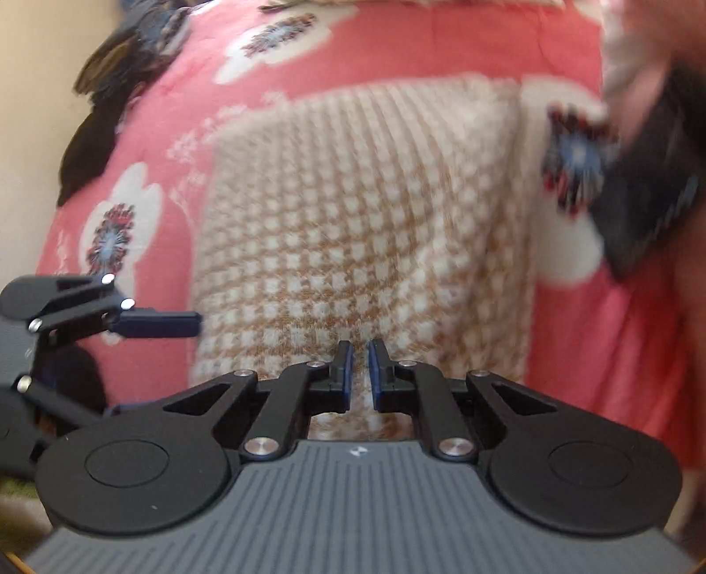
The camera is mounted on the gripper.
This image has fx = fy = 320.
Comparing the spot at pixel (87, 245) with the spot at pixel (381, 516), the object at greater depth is the spot at pixel (87, 245).
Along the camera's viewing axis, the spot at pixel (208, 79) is 45.4 cm out.
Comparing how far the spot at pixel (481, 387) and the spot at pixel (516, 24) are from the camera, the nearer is the spot at pixel (481, 387).
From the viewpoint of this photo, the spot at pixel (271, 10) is 52.3 cm away.
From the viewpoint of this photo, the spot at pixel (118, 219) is 37.2 cm away.
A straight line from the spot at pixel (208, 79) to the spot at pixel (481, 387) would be 59.7 cm long.
